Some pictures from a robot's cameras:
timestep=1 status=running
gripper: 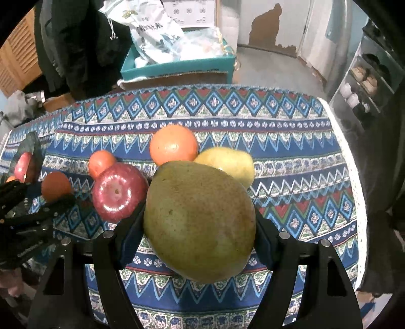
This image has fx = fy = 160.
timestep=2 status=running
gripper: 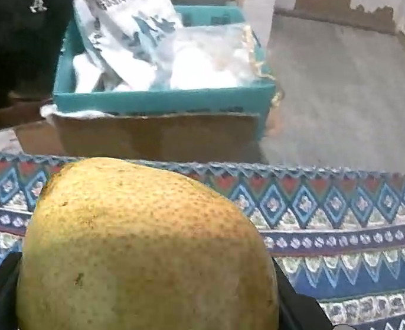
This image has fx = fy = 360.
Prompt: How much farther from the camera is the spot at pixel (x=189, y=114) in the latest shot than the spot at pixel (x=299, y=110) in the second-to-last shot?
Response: 32.3 centimetres

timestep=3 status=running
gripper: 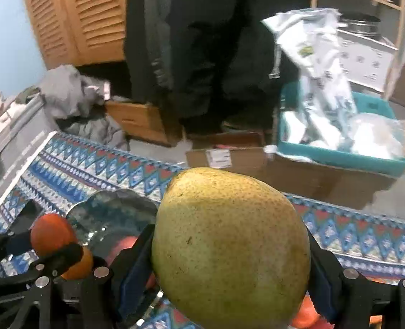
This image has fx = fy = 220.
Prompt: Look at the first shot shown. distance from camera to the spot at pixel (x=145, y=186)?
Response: 16.4 centimetres

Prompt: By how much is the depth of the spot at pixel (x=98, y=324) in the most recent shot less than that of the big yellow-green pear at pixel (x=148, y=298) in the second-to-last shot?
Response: 2.6 centimetres

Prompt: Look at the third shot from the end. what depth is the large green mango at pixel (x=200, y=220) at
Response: 7.5 centimetres

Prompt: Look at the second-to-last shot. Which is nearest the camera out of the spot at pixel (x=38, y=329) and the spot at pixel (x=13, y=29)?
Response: the spot at pixel (x=38, y=329)

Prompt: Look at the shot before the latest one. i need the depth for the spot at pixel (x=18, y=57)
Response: 65.1 centimetres

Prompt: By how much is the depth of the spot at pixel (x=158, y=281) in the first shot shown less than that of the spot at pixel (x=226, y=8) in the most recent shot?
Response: 26.2 centimetres

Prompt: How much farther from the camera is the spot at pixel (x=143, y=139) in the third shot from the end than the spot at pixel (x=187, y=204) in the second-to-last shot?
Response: 15.0 centimetres

